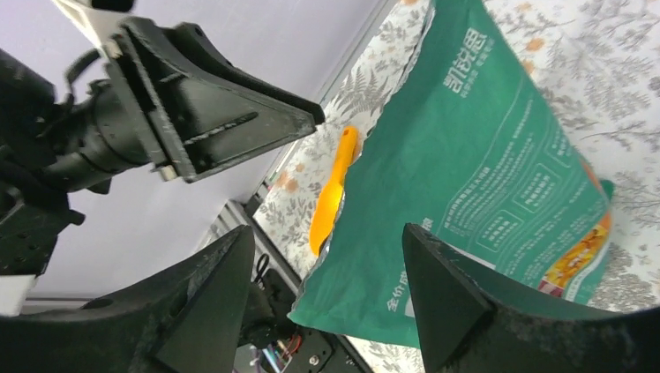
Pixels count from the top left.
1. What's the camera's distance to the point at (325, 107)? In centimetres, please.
Roughly 74.7 cm from the viewpoint.
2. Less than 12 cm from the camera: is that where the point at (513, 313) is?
yes
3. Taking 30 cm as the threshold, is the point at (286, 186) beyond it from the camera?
yes
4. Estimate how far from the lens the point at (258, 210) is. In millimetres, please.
Close to 781 mm.
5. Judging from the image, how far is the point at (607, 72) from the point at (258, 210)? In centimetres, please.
approx 61.2 cm
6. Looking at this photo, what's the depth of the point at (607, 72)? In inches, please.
Looks like 18.3 in.
